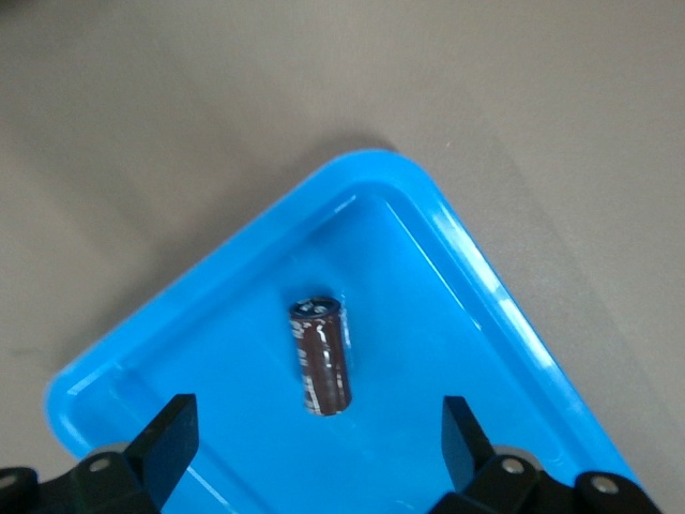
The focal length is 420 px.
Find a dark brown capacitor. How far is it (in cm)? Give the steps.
Position in the image: (320, 357)
Edges: (314, 297), (331, 415)
Apparent span = sqrt((331 - 314)^2 + (415 - 297)^2) = 119 px
Physical span ≈ 6.7 cm
Depth = focal length * physical span / apparent span = 420 * 6.7 / 119 = 23.6 cm
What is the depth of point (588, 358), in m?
0.248
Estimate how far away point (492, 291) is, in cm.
20.5
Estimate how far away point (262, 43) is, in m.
0.203
